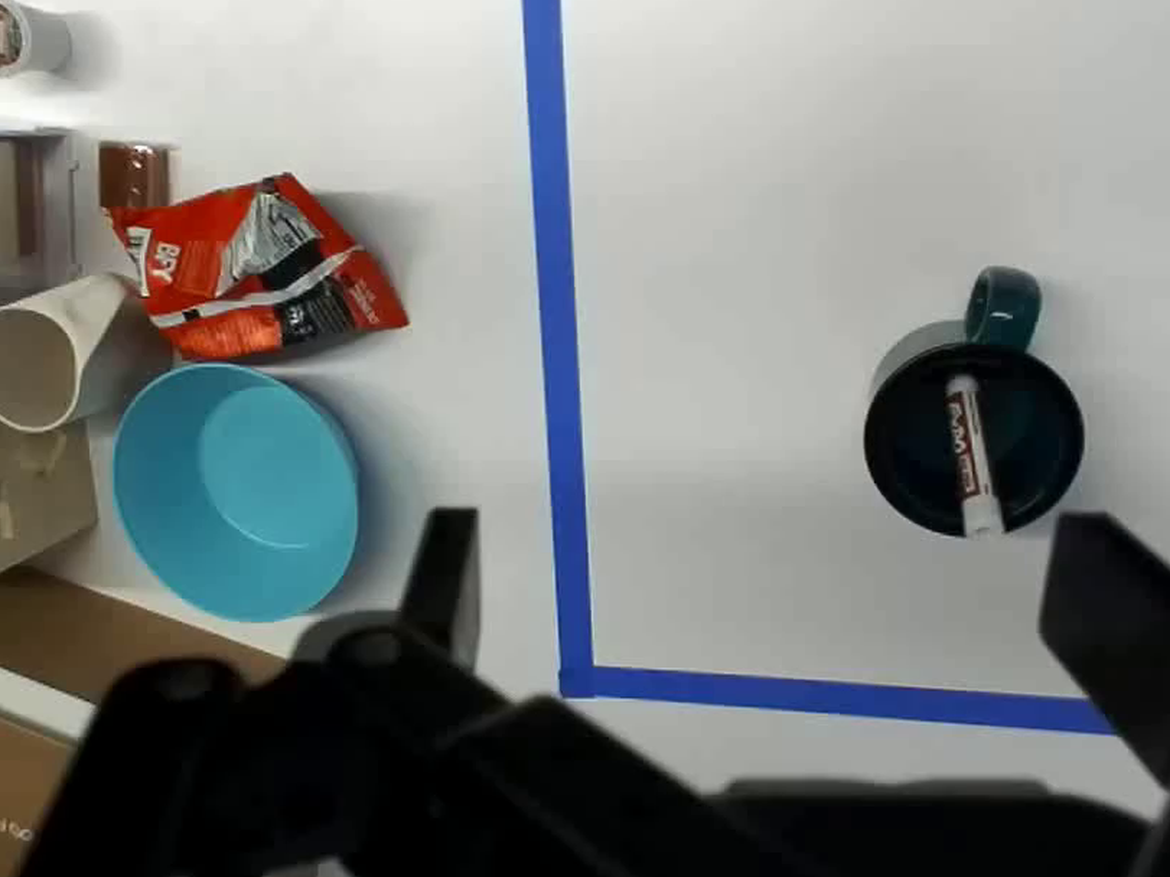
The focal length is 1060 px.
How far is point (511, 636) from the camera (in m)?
0.736
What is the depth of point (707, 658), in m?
0.702
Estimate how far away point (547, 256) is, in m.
0.655
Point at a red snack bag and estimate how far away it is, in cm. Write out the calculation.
Location: (258, 276)
Edge pixels: (140, 290), (360, 246)
Apparent size = sqrt((360 - 140)**2 + (290 - 246)**2) = 224 px
Real size ~ 14.5 cm
Depth = focal length * real size / apparent size = 1060 * 14.5 / 224 = 68.6 cm
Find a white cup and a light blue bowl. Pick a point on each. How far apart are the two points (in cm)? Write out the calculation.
White cup: at (67, 351), depth ~ 71.2 cm
Light blue bowl: at (234, 452), depth ~ 75.2 cm
Gap in the image plane ~ 12.2 cm
Depth gap = 75.2 - 71.2 = 4.0 cm
Total distance = sqrt(gap in the image plane**2 + depth gap**2) = sqrt(12.2**2 + 4.0**2) = 12.8 cm
